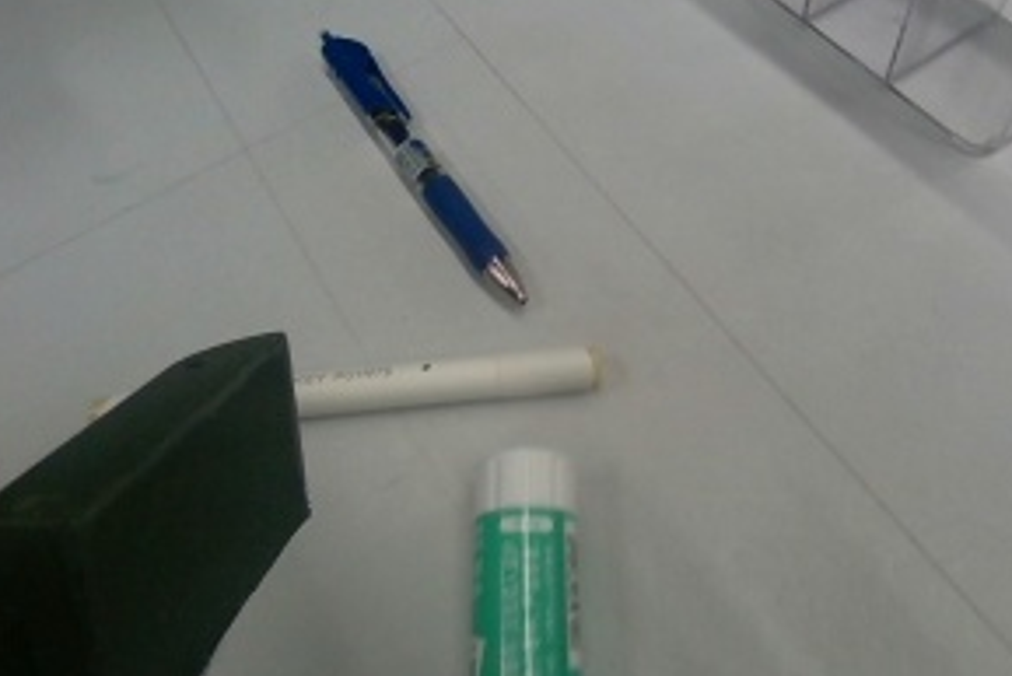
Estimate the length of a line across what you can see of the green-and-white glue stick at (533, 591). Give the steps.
True size ≈ 2.3 cm
Edge pixels: (474, 591), (576, 591)
Size in the image = 576 - 474 = 102 px
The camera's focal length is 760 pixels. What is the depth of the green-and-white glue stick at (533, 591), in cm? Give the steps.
Distance = focal length * true size / size in the image = 760 * 2.3 / 102 = 17.1 cm
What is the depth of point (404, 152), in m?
0.25
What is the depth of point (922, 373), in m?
0.21
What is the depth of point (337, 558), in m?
0.20
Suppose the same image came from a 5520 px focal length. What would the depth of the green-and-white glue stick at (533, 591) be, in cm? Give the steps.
Distance = focal length * true size / size in the image = 5520 * 2.3 / 102 = 124.5 cm
